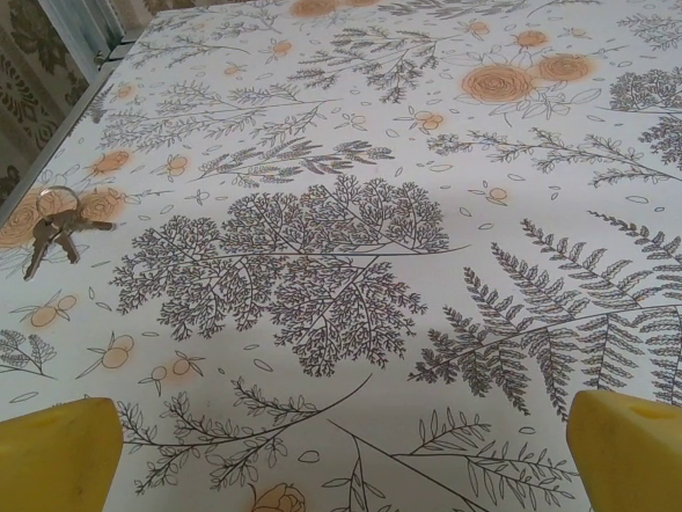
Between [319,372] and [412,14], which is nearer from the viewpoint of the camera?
[319,372]

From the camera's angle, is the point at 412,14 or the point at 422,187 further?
the point at 412,14

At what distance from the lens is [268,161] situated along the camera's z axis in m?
0.250

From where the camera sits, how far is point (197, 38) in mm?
359

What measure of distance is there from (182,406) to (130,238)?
100mm

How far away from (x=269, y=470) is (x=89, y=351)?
96 mm

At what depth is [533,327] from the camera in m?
0.170

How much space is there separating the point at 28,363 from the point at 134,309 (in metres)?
0.048

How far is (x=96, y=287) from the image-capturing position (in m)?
0.209

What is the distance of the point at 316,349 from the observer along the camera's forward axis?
0.175 meters

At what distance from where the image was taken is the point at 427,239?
20.2 centimetres

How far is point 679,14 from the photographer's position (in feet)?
0.945

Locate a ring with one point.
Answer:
(58, 197)

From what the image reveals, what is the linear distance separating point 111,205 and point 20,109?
0.637 ft

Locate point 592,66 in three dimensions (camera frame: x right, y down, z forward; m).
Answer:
(0.149, -0.112, 0.265)

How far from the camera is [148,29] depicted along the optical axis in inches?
15.07

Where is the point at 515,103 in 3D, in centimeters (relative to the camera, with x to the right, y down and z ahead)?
(9.8, -8.6, 25.3)

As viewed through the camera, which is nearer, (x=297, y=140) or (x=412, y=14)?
(x=297, y=140)
